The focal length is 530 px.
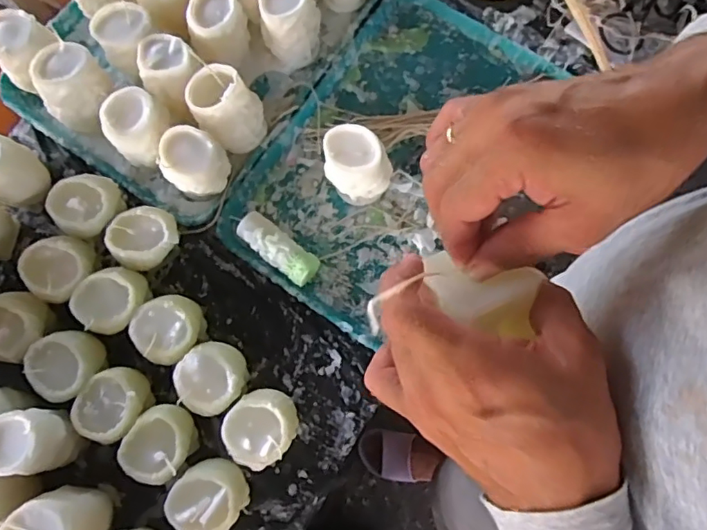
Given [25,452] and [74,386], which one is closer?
[25,452]

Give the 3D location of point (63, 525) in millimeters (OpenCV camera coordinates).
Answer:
(-271, 244, 500)

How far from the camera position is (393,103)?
706 millimetres

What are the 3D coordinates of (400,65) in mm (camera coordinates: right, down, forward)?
(62, -267, 713)

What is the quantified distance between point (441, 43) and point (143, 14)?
1.231 feet

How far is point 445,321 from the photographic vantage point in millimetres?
234

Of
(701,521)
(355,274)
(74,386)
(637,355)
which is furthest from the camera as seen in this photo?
(355,274)

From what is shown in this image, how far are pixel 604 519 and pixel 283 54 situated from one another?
0.610 metres

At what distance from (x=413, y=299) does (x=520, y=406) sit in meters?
0.064

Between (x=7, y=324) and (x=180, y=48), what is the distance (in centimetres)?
37.0

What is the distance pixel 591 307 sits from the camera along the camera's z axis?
0.301 meters

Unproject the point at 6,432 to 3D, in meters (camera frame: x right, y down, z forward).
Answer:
(-0.337, 0.163, 0.519)

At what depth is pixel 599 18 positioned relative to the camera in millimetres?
671

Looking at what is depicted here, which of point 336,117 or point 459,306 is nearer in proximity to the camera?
point 459,306

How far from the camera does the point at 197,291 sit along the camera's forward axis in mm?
660

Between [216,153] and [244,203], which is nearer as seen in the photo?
[216,153]

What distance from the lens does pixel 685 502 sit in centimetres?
22.3

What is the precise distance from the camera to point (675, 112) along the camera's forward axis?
22.3 cm

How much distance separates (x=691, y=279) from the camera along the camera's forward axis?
24.5cm

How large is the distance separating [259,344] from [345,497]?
73.5cm

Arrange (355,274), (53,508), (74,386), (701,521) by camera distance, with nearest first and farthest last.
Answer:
(701,521) < (53,508) < (74,386) < (355,274)

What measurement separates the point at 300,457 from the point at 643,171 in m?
0.494

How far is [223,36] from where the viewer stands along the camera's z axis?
24.77 inches
